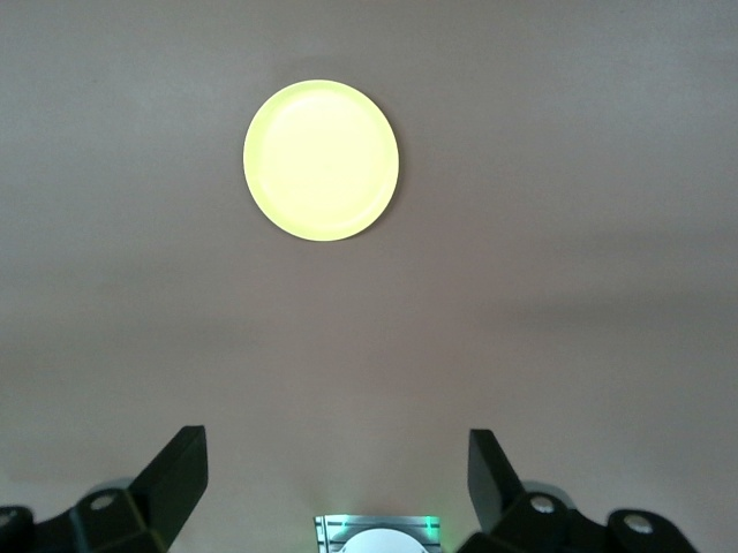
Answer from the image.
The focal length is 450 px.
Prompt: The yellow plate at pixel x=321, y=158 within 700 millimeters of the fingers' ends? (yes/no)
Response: Yes.

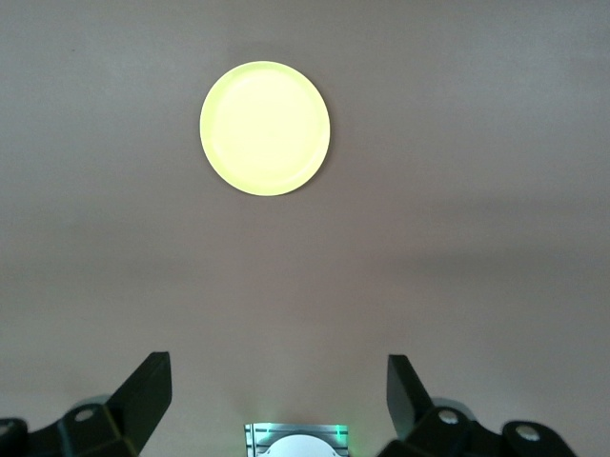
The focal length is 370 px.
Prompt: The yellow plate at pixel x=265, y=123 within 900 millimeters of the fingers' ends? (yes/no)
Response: Yes.

